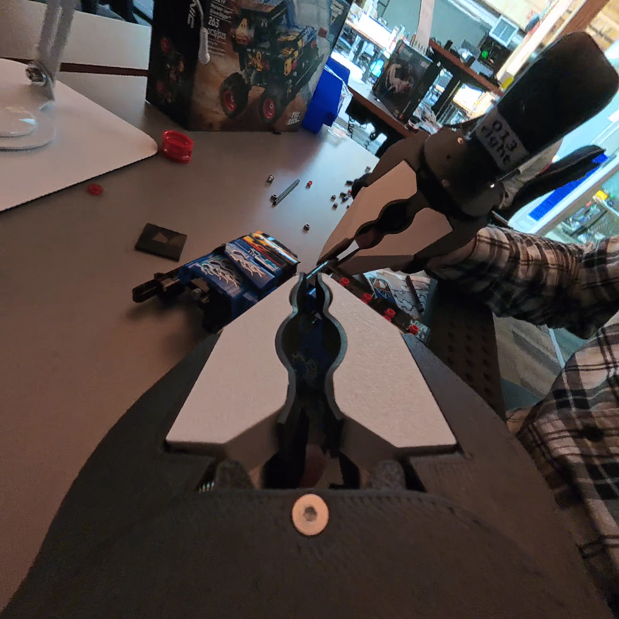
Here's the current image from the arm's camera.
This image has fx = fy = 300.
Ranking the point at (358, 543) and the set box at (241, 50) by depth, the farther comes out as the set box at (241, 50).
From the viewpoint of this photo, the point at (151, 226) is 25cm away.
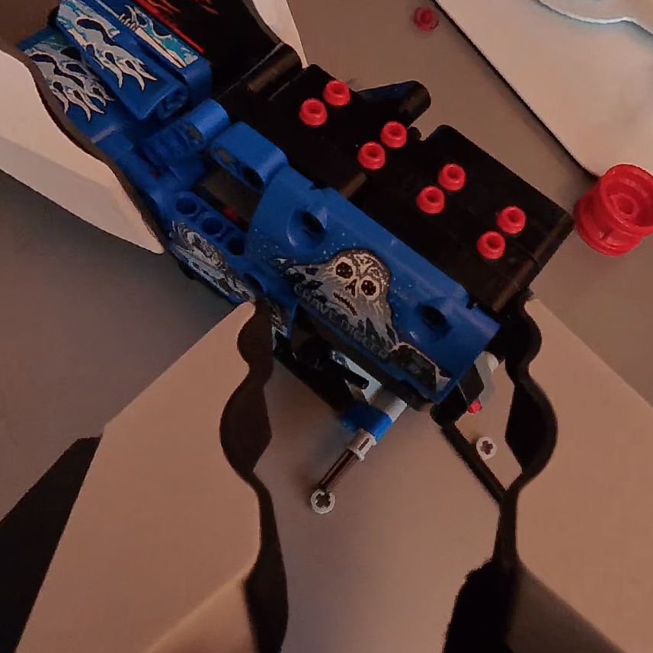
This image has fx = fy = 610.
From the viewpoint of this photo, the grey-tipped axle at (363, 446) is 18cm away.
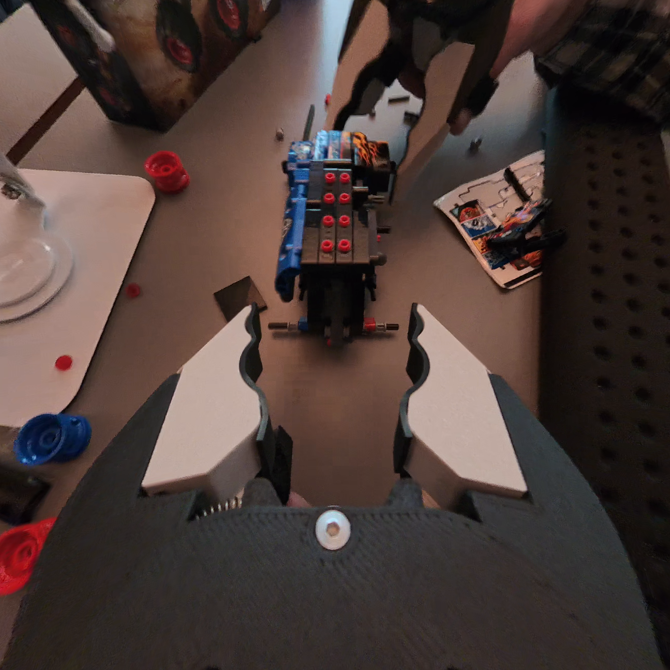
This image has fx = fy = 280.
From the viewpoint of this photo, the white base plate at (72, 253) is 23cm away.
